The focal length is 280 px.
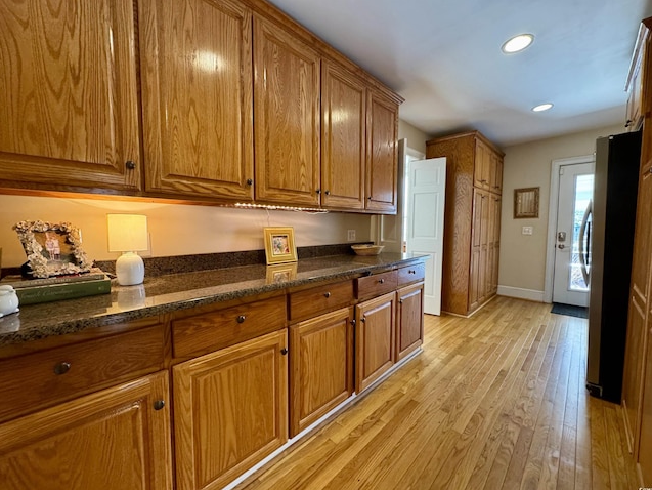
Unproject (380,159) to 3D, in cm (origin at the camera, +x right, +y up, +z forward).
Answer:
(47, 74, 239)

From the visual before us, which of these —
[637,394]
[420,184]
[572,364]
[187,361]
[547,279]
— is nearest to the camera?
[187,361]

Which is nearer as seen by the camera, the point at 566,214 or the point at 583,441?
the point at 583,441

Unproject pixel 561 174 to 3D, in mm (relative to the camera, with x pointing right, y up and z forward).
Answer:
(3437, 1026, 4026)

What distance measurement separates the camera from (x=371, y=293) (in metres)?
1.89

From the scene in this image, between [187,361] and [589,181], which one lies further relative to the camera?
[589,181]

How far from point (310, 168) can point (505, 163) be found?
414 cm

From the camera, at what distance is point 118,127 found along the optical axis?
3.50 ft

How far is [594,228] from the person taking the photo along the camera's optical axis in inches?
75.7

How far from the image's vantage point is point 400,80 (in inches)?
92.4

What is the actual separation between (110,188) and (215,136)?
508mm

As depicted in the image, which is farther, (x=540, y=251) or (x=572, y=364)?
(x=540, y=251)

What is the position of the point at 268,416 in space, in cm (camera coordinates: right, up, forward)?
(-28, -83, 133)

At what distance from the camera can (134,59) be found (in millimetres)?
1092

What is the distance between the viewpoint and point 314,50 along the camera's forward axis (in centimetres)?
178

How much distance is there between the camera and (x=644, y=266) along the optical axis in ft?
4.44

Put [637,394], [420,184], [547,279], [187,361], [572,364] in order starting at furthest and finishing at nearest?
[547,279]
[420,184]
[572,364]
[637,394]
[187,361]

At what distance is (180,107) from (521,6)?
1.93m

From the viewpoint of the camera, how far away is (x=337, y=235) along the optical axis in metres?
2.55

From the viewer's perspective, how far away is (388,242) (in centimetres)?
289

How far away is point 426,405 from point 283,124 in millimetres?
2047

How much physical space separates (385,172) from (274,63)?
49.9 inches

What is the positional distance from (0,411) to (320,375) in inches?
48.8
